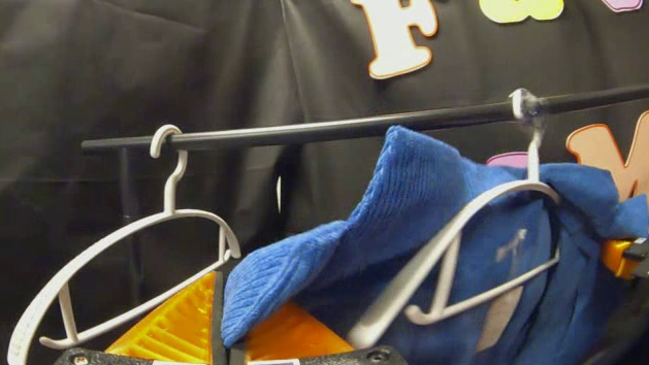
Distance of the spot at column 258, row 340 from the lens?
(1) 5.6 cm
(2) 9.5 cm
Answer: 2
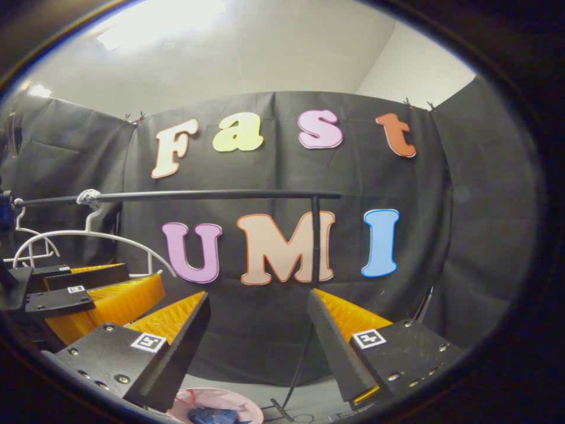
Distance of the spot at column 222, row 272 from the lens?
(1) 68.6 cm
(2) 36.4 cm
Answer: 1
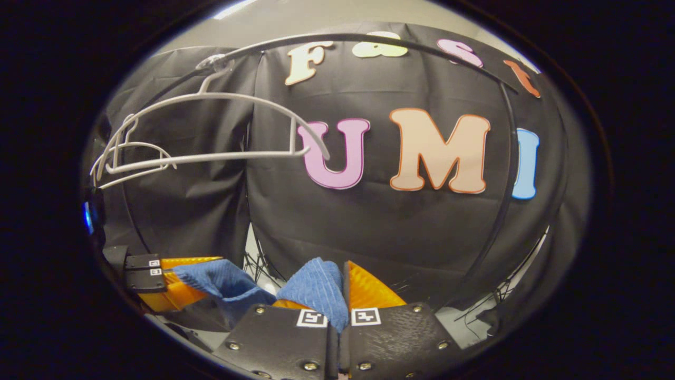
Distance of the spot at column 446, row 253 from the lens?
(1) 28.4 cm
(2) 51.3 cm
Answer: 2
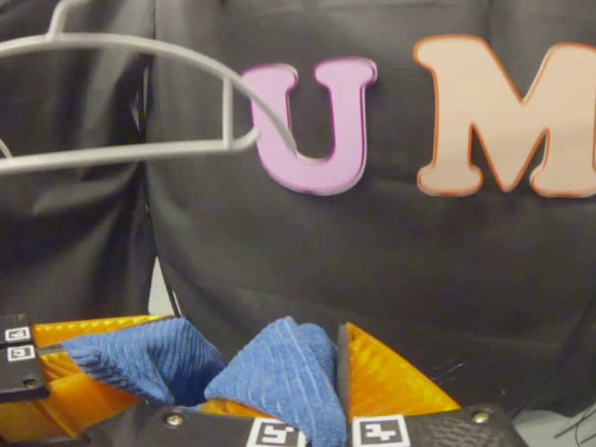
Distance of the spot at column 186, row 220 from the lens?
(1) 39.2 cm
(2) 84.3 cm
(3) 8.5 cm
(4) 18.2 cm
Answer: 2
